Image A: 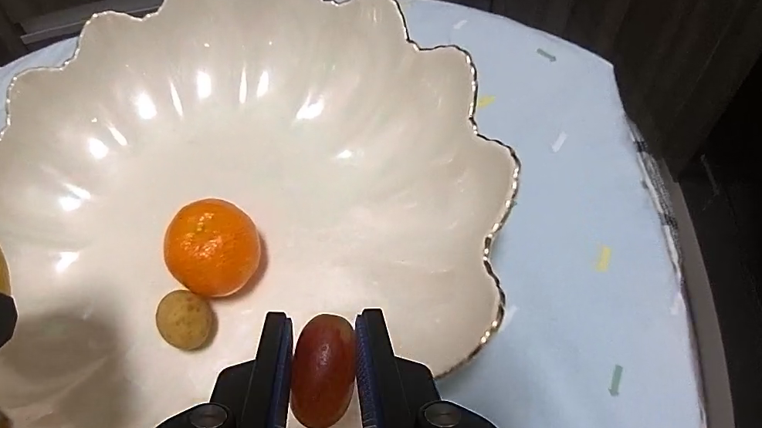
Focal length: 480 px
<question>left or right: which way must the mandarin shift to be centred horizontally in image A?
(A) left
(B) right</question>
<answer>(B)</answer>
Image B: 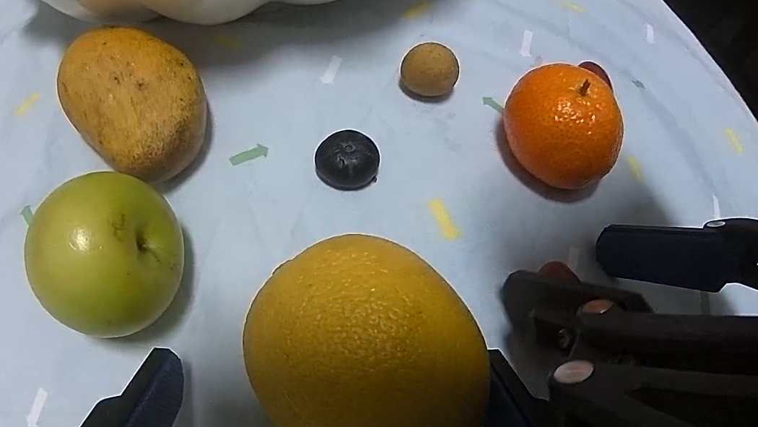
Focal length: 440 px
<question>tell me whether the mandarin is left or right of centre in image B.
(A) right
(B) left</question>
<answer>(A)</answer>
